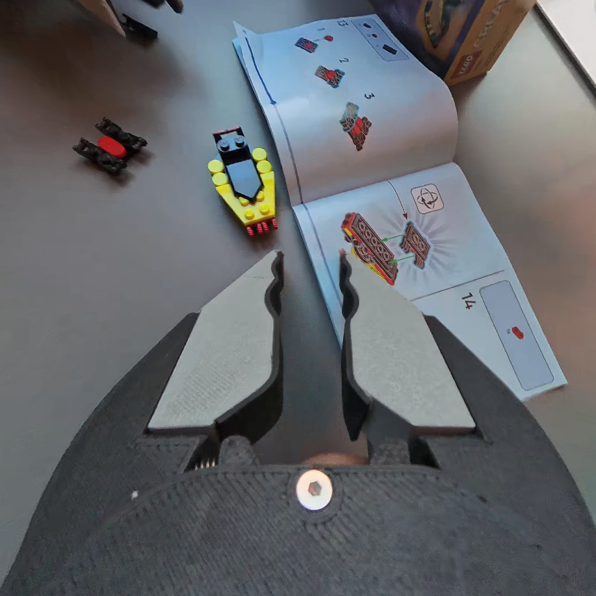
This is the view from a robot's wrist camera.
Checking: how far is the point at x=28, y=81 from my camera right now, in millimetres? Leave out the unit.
182

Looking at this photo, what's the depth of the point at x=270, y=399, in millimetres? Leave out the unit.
73

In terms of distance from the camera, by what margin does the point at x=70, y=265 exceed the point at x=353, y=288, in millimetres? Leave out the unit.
53

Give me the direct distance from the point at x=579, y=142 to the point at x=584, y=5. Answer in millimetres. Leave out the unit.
122

